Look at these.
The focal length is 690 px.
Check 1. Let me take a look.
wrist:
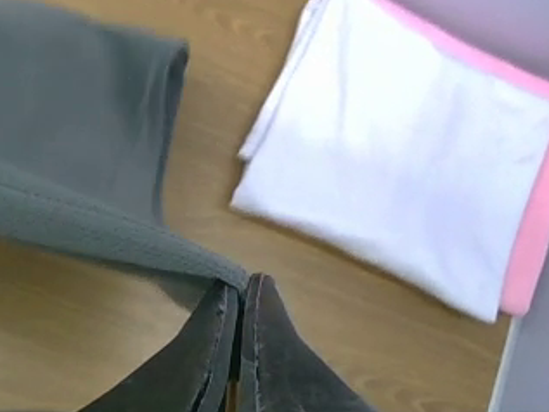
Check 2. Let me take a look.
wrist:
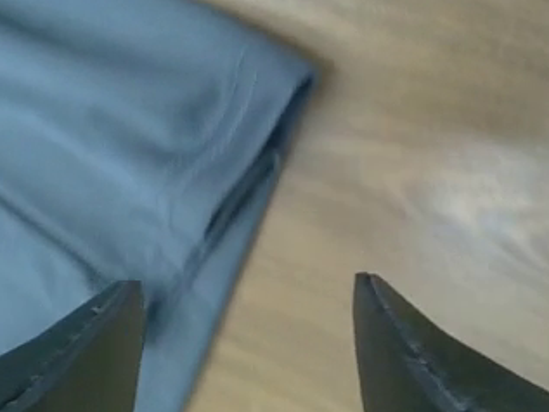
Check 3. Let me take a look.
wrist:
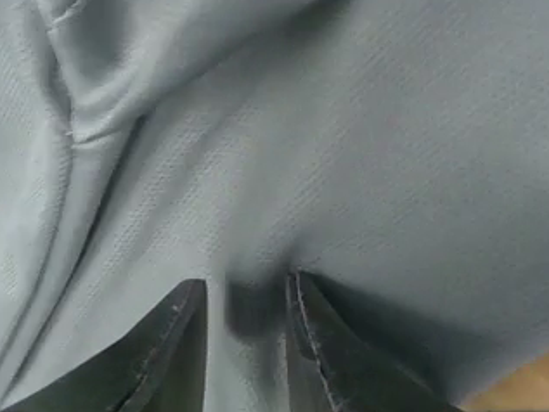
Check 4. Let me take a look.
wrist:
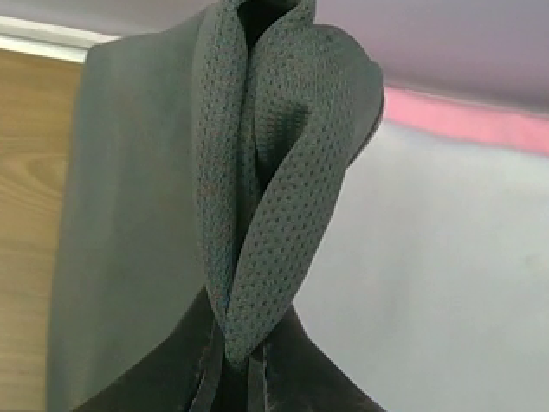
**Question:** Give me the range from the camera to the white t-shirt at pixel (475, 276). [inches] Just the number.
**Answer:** 13.0

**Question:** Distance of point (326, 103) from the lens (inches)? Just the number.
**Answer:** 4.3

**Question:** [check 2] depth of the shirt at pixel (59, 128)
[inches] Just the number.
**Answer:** 8.9

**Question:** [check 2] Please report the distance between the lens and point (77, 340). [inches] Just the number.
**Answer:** 4.2

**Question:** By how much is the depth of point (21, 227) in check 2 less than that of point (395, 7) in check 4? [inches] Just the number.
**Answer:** 2.1

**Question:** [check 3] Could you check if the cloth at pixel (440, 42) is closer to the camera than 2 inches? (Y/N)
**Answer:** N

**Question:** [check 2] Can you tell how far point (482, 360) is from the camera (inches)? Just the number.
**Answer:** 3.8

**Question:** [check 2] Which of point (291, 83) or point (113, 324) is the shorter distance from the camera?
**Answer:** point (113, 324)

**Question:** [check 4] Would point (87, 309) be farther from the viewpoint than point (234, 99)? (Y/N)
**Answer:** Y

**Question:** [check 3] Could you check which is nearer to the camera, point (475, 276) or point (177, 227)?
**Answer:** point (475, 276)

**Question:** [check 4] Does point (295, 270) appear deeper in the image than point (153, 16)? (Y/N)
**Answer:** N

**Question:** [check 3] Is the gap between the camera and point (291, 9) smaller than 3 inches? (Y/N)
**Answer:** N

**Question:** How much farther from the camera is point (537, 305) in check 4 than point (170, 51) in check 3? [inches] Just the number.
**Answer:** 7.6

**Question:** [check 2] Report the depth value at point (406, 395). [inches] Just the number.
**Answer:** 3.5

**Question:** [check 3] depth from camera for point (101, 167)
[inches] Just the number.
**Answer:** 6.4

